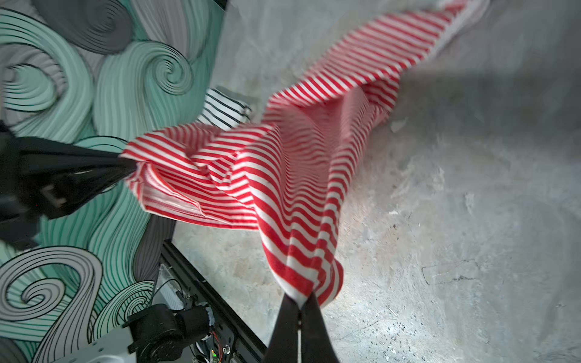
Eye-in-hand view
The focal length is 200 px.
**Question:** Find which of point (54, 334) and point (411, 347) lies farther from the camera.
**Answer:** Point (54, 334)

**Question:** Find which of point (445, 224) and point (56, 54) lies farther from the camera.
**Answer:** Point (56, 54)

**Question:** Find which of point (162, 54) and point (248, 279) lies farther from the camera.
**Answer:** Point (162, 54)

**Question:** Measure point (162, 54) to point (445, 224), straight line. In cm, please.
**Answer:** 71.3 centimeters

